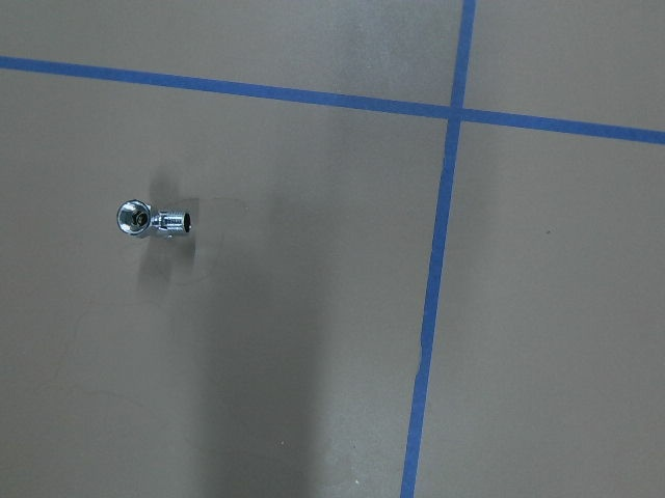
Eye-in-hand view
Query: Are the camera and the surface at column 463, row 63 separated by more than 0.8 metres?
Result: no
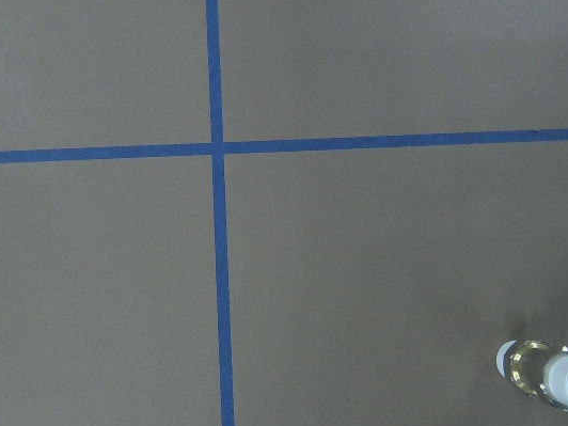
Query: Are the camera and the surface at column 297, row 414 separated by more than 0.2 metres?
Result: yes
